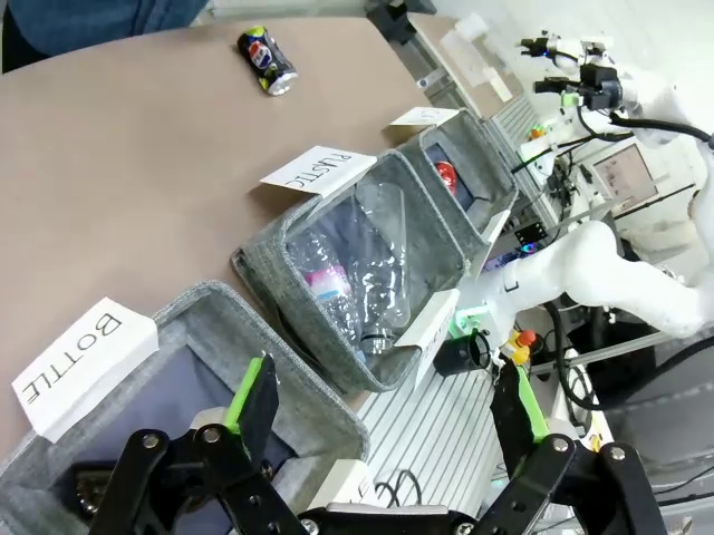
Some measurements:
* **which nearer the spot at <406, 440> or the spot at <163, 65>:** the spot at <163, 65>
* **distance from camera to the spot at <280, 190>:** 535 mm
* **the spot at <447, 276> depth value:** 612 mm
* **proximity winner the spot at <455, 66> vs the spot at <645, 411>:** the spot at <455, 66>
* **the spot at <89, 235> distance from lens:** 348 mm
